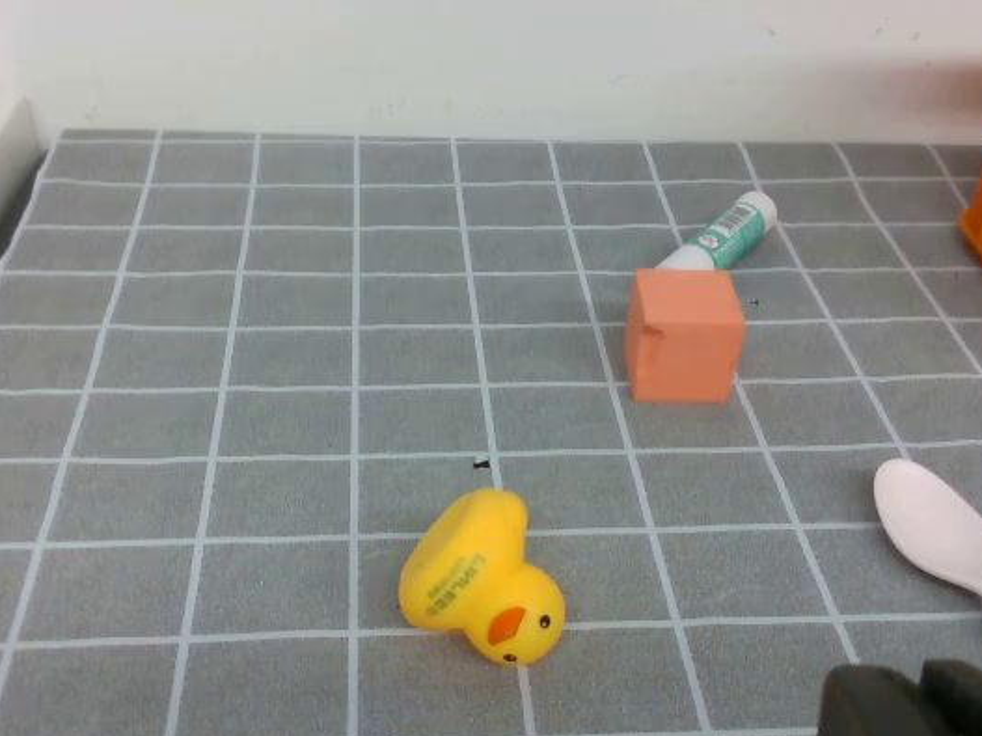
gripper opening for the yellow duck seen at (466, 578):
5 centimetres
